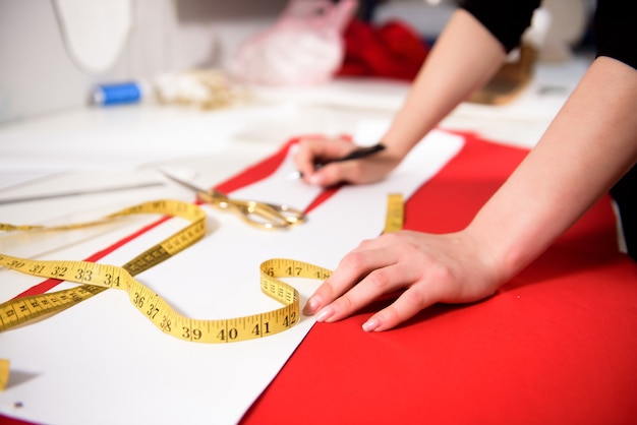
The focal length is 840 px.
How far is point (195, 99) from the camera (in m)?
1.274
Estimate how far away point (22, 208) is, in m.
0.882
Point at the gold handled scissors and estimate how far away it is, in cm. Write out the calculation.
Pixel: (248, 208)
Edges: (164, 174), (302, 222)
Size in pixels = sqrt((302 - 164)^2 + (222 - 174)^2) = 146 px
Physical size: about 15.5 cm
Distance from the camera = focal length * physical size / size in pixels = 840 * 15.5 / 146 = 89.2 cm
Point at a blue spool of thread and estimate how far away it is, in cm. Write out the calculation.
Pixel: (117, 94)
Edges: (93, 96), (142, 92)
Size in pixels = sqrt((142 - 93)^2 + (96 - 92)^2) = 49 px
Physical size: about 7.5 cm
Distance from the camera = focal length * physical size / size in pixels = 840 * 7.5 / 49 = 128.6 cm
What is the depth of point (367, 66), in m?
1.576
